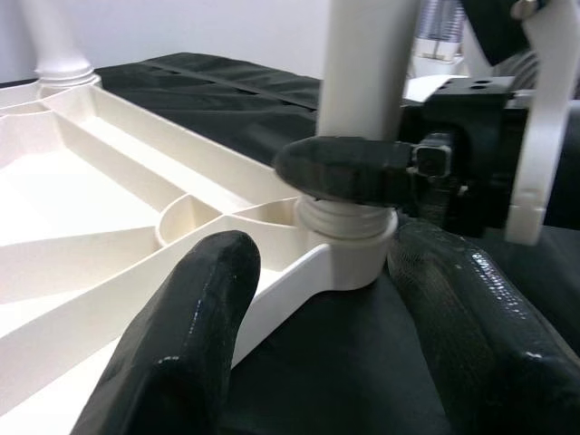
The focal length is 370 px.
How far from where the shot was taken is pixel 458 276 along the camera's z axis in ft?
0.216

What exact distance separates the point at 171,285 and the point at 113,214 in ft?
0.607

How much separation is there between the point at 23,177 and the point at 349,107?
0.244m

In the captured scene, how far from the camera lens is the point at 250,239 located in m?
0.097

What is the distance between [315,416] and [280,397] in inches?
0.59

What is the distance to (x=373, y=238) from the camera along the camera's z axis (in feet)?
0.581

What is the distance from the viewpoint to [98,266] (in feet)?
0.604

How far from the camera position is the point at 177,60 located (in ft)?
1.823

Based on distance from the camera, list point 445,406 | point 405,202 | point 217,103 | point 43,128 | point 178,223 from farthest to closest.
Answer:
1. point 217,103
2. point 43,128
3. point 178,223
4. point 405,202
5. point 445,406

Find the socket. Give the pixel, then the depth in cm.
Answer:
(348, 245), 17.5 cm

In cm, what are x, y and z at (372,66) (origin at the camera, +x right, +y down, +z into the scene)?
(3.1, -6.0, 14.4)

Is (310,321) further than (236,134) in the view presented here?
No

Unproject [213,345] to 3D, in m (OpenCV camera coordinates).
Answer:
(-0.013, 0.021, 0.062)

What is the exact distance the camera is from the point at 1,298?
16.9cm

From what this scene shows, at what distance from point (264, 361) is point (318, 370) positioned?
0.023m

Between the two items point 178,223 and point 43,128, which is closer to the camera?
point 178,223

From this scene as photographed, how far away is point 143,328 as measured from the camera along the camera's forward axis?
0.062m

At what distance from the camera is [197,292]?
2.59 inches
